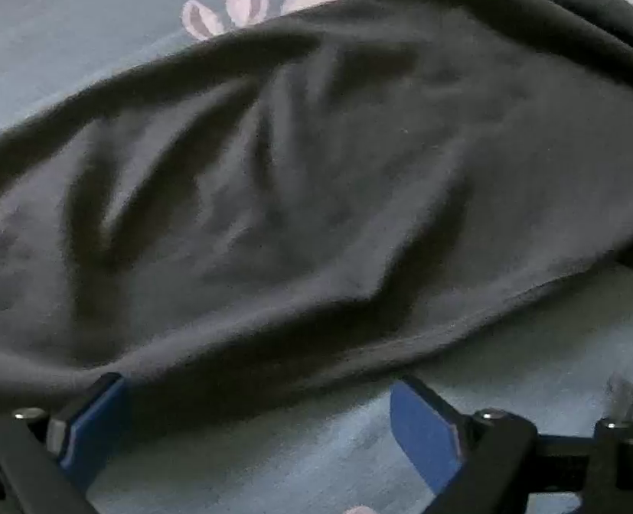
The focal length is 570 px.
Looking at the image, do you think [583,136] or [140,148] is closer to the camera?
[140,148]

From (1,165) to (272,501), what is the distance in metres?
0.17

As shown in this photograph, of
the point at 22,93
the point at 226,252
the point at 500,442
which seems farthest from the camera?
the point at 22,93

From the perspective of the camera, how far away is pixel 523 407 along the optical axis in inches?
7.73

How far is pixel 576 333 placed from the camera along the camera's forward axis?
0.21m

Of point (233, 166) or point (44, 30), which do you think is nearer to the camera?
point (233, 166)

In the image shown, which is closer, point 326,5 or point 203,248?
point 203,248

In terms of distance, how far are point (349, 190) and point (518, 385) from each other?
0.10 meters

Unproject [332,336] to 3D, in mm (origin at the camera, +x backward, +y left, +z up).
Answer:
(-198, -6, -27)

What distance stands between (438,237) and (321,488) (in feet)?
0.34

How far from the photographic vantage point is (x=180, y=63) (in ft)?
0.80

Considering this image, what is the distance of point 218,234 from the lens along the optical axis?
0.701 feet

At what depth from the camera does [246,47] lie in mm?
254

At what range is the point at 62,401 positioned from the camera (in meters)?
0.17

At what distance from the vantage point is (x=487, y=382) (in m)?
0.20

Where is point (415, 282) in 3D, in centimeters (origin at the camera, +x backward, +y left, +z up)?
(-21.2, -3.7, -1.0)

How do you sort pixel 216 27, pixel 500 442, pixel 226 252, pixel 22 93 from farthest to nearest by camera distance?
pixel 216 27
pixel 22 93
pixel 226 252
pixel 500 442

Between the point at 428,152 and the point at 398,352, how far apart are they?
0.305 ft

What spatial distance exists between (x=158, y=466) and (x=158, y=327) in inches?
1.89

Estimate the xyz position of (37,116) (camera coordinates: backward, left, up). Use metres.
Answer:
(-0.224, 0.121, 0.062)

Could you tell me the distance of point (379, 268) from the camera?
0.21 metres

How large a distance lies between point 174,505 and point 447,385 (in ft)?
0.34

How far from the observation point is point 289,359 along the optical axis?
193 millimetres
